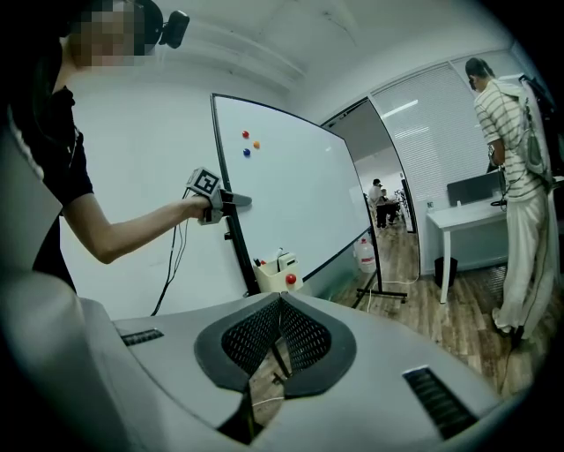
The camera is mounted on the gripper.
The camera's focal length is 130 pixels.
### What's the 3D distance the surface at (333, 207) to the board located at (292, 193)? Answer in mm.
327 mm

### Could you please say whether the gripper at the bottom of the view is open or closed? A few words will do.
It looks closed.

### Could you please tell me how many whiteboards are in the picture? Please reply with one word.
One

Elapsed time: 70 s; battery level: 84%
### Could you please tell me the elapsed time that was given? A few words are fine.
70 seconds

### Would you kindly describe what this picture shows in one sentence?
A wide-angle view over a gripper shows a person on the left holding a device with a square black-and-white marker against a whiteboard, while another person in a striped top stands near a white desk on the right.

